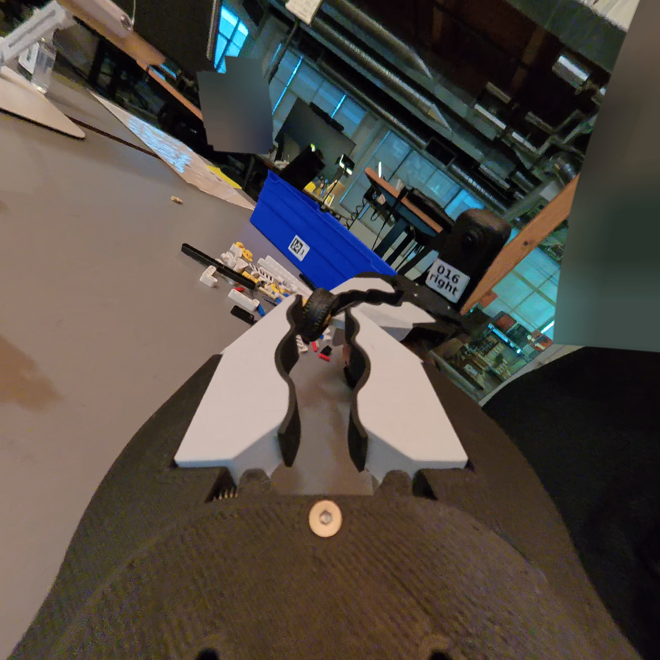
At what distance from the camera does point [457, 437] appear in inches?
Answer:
2.7 inches
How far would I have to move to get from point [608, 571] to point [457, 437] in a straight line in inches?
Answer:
7.3 inches
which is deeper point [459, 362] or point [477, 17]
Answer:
point [459, 362]
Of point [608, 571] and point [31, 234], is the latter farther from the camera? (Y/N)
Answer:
Y
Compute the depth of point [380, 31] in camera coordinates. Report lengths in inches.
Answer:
150.6 inches
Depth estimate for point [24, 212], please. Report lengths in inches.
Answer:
7.9 inches
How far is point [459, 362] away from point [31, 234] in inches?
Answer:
195.5 inches
